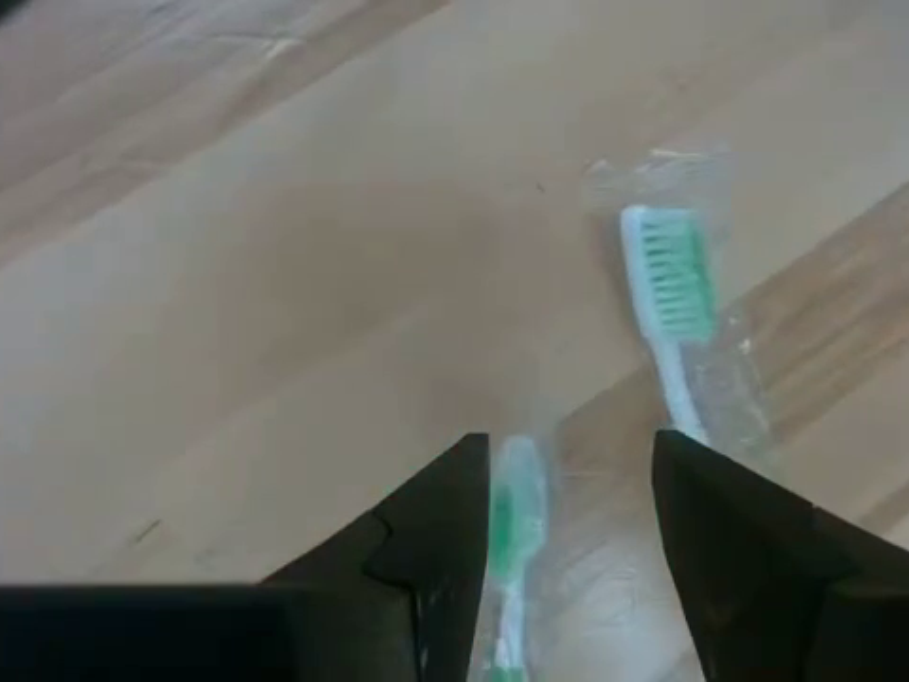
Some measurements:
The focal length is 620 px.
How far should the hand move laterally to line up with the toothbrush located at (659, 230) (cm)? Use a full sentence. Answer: For the fingers to line up with the toothbrush located at (659, 230), the hand should shift 2.0 cm right.
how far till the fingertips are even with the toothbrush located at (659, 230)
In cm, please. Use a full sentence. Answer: The fingertips would come level with the toothbrush located at (659, 230) after a forward move of 4.1 cm.
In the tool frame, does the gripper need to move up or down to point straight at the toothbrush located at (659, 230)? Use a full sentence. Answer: To aim directly at the toothbrush located at (659, 230), the end effector must shift, in its own frame, up.
